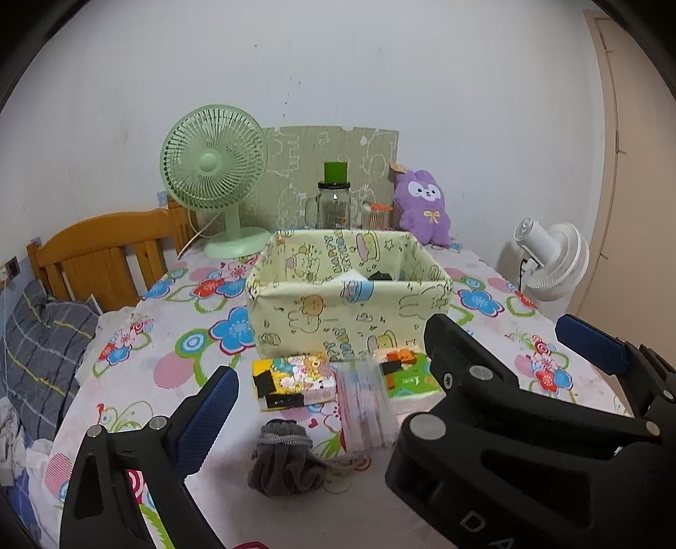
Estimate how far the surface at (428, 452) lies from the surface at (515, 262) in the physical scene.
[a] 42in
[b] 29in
[a] 42in

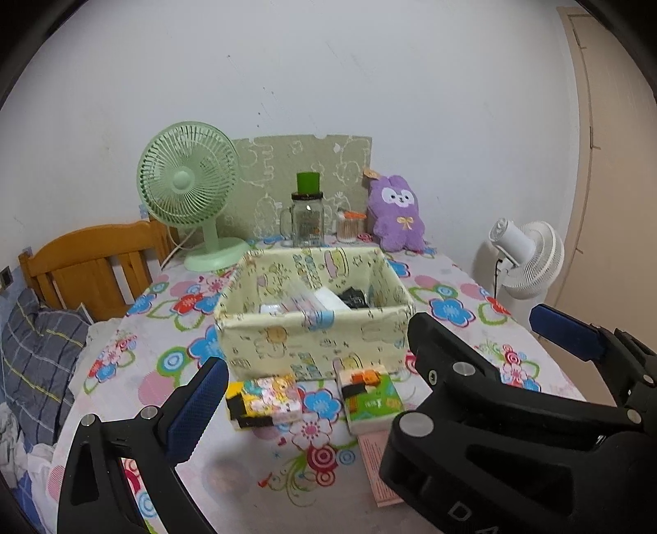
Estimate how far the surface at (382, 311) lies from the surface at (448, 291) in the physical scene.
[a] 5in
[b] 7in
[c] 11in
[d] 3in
[c] 11in

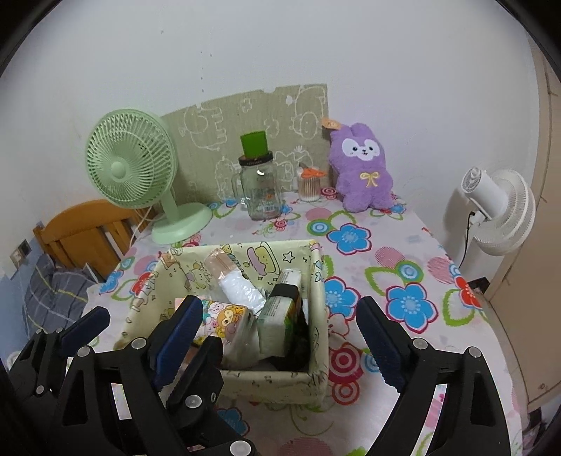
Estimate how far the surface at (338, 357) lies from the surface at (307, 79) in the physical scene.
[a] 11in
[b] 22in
[b] 22in

